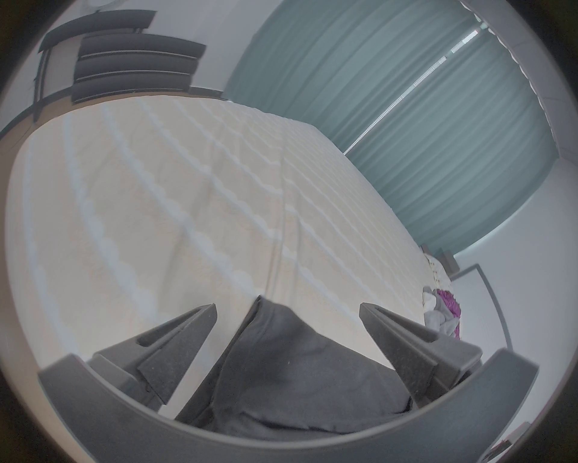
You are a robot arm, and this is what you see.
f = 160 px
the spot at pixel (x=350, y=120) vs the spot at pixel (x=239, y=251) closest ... the spot at pixel (x=239, y=251)
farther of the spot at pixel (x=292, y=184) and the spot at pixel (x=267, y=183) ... the spot at pixel (x=292, y=184)
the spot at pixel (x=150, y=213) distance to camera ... 12.4 centimetres
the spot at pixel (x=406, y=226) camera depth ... 139.6 centimetres
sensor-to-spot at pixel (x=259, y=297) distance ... 15.3 centimetres
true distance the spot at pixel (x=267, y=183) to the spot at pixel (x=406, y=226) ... 169.9 centimetres
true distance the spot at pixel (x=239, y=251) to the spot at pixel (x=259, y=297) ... 5.5 centimetres
